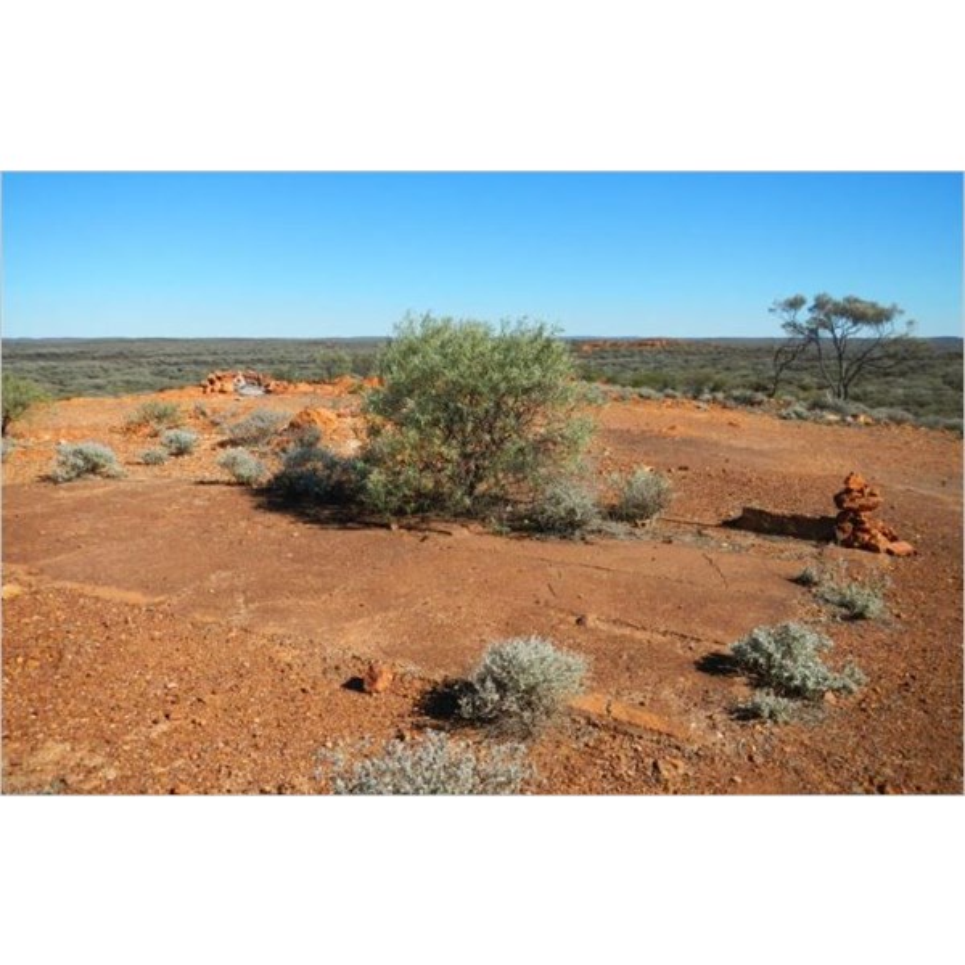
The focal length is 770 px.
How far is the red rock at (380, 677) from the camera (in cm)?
415.2
